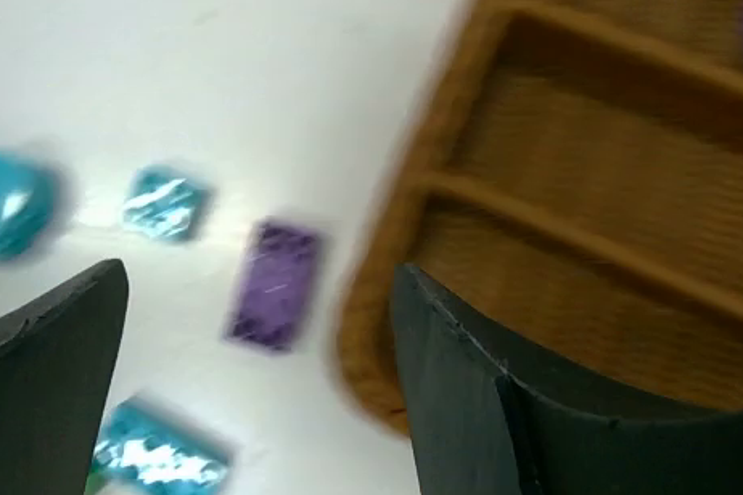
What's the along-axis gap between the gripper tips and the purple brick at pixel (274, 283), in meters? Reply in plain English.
Around 0.086 m forward.
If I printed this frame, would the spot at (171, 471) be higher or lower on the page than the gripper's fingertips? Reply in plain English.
The spot at (171, 471) is lower in the frame.
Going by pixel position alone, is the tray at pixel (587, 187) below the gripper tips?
No.
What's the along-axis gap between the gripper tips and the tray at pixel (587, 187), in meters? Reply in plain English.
Around 0.124 m forward.
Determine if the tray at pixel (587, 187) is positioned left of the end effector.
No.
